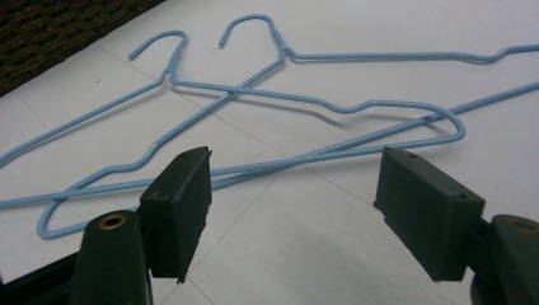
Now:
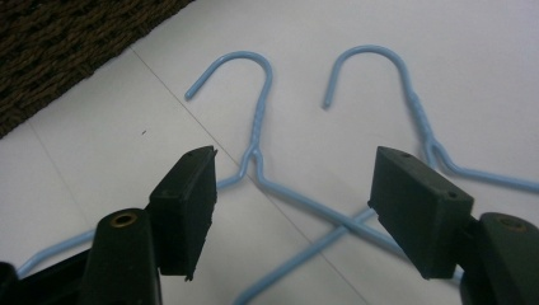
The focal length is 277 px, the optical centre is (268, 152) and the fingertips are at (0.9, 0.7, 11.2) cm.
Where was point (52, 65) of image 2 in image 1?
[35, 49]
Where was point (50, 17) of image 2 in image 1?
[35, 14]
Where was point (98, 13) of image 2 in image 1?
[69, 16]
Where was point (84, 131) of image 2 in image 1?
[55, 88]
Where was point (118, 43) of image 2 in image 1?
[83, 38]
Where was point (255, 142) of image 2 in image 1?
[172, 68]
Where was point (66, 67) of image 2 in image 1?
[44, 51]
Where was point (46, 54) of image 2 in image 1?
[31, 40]
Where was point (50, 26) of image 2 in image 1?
[35, 20]
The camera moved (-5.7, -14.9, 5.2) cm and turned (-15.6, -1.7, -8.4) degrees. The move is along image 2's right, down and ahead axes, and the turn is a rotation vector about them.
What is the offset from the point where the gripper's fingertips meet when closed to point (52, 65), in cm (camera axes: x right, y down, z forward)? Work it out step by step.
In image 1: (35, 49)
Lens distortion: small
With the camera's turn undone = (35, 49) rotated by (15.6, 1.7, 8.4) degrees = (35, -85)
Parallax in y = -85 - 65 = -150 px
Pixels from centre = -85 - 152 = -237 px
Depth = (focal length · move down - pixels from centre · move ahead) / parallax = (277 · (-14.9) - (-237) · 5.2) / (-150) = (-4127.3 - (-1232.4)) / (-150) = -2894.9 / (-150) = 19.3 cm
Right of the camera ≈ -15.2 cm
Down from the camera ≈ -6.1 cm
From the fingertips = (right, down, depth) - fingertips = (-15.2, -6.1, 19.3) - (0.9, 0.7, 11.2) = (-16.1, -6.8, 8.1) cm
Between the fingers? no
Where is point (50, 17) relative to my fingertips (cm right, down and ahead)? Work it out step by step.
In image 1: (35, 14)
Lens distortion: small
With the camera's turn undone = (35, 14) rotated by (15.6, 1.7, 8.4) degrees = (32, -135)
Parallax in y = -135 - 17 = -152 px
Pixels from centre = -135 - 152 = -287 px
Depth = (focal length · move down - pixels from centre · move ahead) / parallax = (277 · (-14.9) - (-287) · 5.2) / (-152) = (-4127.3 - (-1492.4)) / (-152) = -2634.9 / (-152) = 17.3 cm
Right of the camera ≈ -13.8 cm
Down from the camera ≈ -8.6 cm
From the fingertips = (right, down, depth) - fingertips = (-13.8, -8.6, 17.3) - (0.9, 0.7, 11.2) = (-14.7, -9.3, 6.1) cm
Between the fingers? no
